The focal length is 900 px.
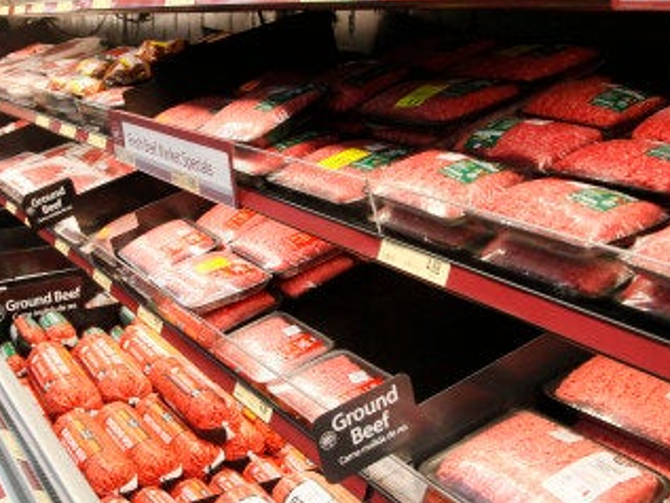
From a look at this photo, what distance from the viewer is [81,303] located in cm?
301

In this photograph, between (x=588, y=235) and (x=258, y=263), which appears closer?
(x=588, y=235)

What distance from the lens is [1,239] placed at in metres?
3.48

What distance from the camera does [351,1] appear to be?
4.58ft

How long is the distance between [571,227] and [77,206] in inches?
64.4

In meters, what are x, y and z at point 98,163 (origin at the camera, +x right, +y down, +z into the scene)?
(-0.89, -0.33, 3.31)

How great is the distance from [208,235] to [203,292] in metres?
0.33

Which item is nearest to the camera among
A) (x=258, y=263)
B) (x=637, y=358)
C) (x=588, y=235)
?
(x=637, y=358)

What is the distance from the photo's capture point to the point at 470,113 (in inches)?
68.5

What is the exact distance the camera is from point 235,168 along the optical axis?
1.74 m

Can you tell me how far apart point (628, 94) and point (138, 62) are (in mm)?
1684

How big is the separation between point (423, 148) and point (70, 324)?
5.06ft

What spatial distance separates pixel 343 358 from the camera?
1.85 m

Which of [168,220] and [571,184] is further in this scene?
[168,220]

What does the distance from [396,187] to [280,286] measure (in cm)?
76

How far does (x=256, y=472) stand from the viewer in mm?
2056

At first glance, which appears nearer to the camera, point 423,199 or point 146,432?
point 423,199

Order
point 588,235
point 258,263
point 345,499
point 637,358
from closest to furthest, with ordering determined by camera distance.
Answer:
point 637,358, point 588,235, point 345,499, point 258,263

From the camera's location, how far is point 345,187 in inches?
59.1

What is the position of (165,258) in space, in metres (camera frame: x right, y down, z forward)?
(-0.41, 0.02, 2.17)

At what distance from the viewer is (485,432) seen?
1.47 meters

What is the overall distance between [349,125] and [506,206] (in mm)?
732

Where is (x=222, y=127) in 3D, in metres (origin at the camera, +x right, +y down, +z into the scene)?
(-0.26, -0.28, 2.05)
